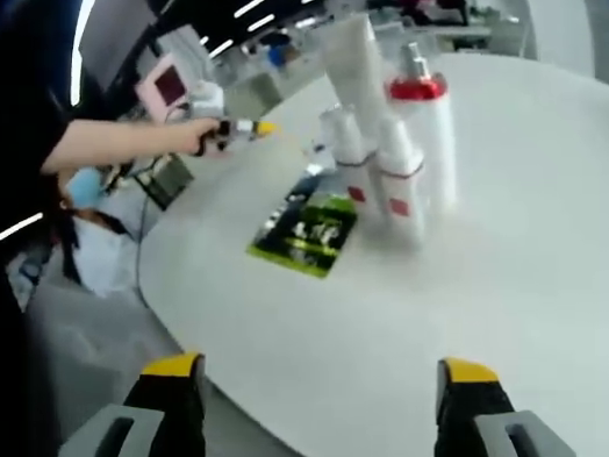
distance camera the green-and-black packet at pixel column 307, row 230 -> 0.269m.
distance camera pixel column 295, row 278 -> 0.234m.
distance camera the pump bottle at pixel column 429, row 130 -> 0.147m.
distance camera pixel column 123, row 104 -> 2.906m.
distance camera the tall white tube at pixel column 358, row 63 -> 0.148m.
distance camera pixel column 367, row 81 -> 0.155m.
